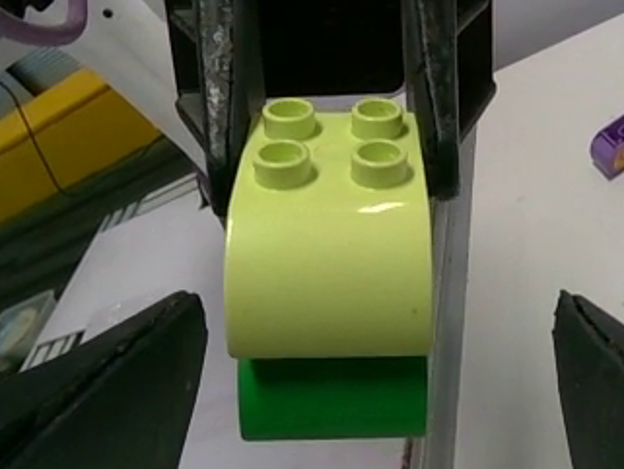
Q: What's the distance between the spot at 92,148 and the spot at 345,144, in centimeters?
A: 354.1 cm
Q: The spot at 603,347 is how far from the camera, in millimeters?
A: 110 mm
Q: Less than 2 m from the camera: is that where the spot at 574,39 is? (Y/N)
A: Y
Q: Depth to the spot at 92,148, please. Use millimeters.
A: 3521 mm
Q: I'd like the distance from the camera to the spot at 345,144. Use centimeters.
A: 13.5 cm
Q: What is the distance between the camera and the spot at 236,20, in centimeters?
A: 14.6 cm
